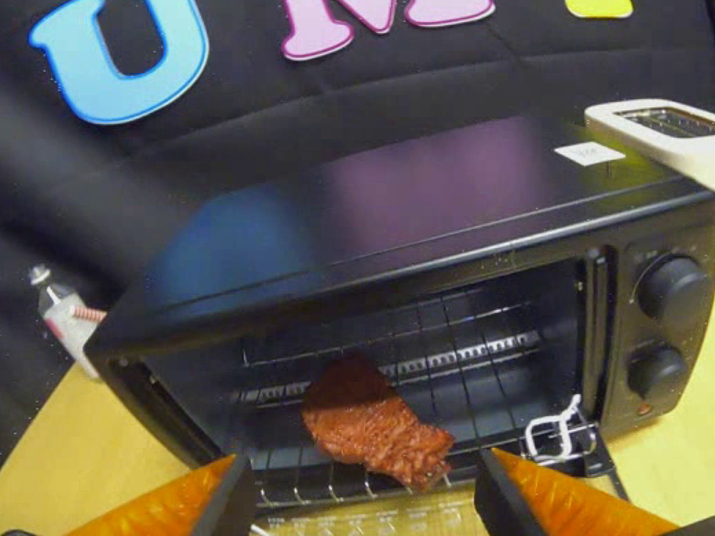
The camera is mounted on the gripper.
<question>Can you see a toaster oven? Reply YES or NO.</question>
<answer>YES</answer>
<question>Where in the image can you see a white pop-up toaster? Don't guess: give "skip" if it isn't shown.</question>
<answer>(696, 164)</answer>
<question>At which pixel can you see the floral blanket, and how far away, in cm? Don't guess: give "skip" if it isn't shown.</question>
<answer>skip</answer>
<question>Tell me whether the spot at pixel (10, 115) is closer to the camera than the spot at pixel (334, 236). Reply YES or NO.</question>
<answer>NO</answer>
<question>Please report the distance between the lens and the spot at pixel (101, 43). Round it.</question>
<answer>~58 cm</answer>
